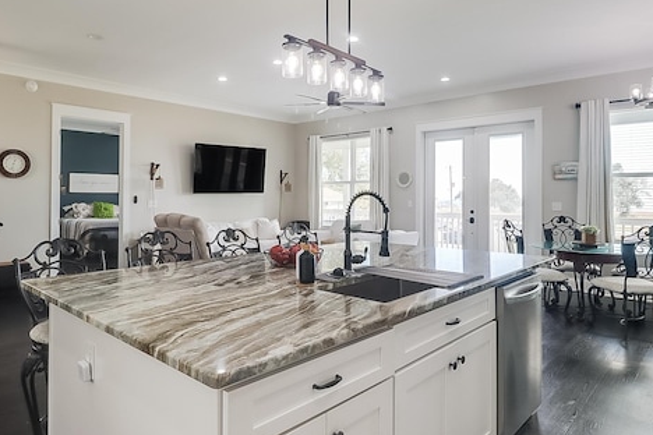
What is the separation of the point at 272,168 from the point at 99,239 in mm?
3304

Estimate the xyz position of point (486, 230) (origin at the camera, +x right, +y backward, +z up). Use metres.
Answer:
(2.31, -6.52, -0.19)

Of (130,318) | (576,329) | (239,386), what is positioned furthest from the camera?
(576,329)

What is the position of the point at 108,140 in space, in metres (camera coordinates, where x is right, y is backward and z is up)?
(-5.16, -10.08, 1.83)

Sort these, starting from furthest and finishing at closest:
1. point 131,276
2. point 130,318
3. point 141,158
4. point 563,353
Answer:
point 141,158 → point 563,353 → point 131,276 → point 130,318

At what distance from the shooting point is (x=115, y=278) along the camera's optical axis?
200 cm

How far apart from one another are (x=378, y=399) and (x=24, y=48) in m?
5.23

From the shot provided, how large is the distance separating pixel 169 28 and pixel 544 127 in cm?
474

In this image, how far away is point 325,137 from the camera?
8.15 metres

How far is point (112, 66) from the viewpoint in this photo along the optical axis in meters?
5.25

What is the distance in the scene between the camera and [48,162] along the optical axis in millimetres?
5450

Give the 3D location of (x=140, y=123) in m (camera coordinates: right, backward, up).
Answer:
(-2.79, -6.40, 1.41)

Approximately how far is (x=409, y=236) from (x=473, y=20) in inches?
125

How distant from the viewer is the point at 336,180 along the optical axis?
8.13 metres

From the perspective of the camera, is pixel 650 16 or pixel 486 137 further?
pixel 486 137

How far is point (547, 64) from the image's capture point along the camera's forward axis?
17.6 feet

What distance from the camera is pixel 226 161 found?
24.2 feet

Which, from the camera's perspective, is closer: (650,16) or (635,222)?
(650,16)

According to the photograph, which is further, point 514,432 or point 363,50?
point 363,50

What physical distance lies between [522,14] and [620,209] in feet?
9.71

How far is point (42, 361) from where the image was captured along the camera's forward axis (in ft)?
6.70

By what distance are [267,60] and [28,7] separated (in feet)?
7.81

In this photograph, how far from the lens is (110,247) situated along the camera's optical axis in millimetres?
7618
